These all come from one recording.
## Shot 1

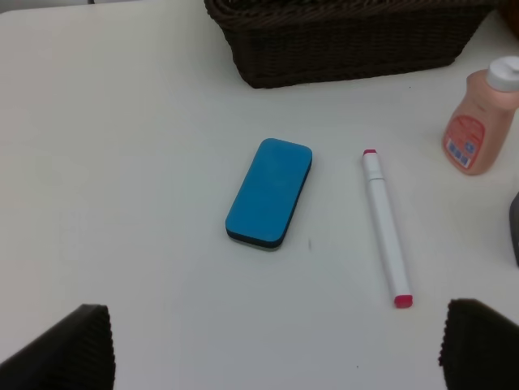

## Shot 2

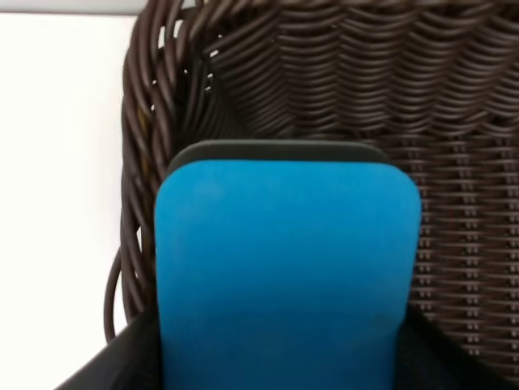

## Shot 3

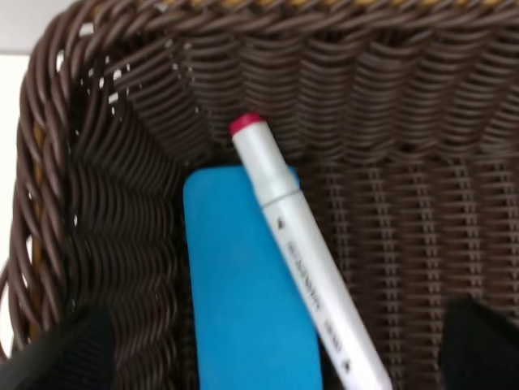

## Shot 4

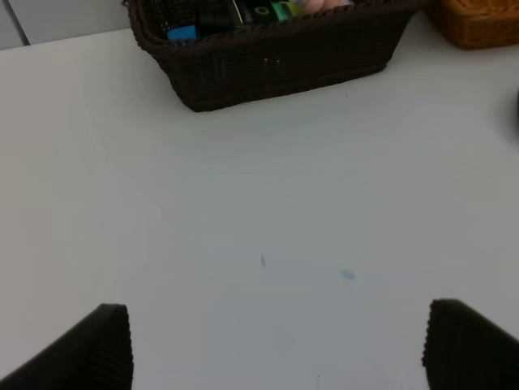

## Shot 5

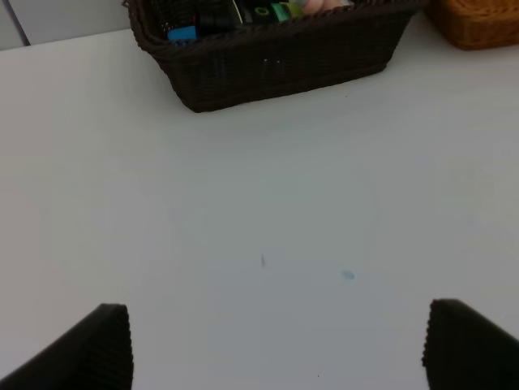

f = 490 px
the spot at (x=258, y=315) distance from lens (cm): 37.0
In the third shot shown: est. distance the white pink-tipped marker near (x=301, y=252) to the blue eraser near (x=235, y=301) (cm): 4.6
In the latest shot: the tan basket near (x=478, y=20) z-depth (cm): 53.0
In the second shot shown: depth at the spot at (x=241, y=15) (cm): 17.4
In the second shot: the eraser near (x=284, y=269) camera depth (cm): 10.1
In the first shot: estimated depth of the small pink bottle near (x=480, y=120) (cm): 39.1
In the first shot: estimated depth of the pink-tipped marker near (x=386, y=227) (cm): 40.4
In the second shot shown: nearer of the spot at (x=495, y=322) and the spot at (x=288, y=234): spot at (x=288, y=234)
